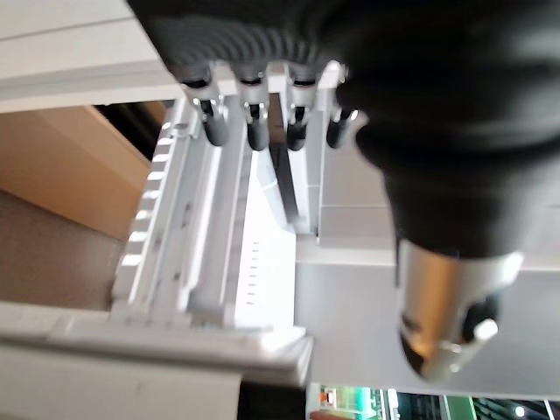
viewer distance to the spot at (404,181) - 2.5 inches.
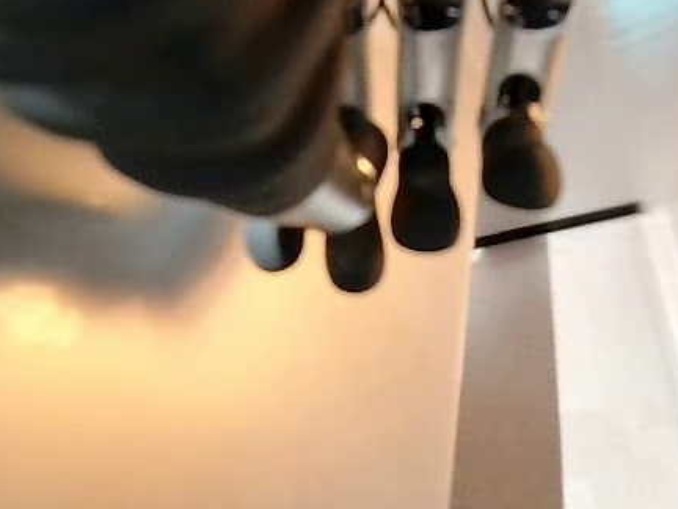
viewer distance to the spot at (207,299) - 5.7 inches.
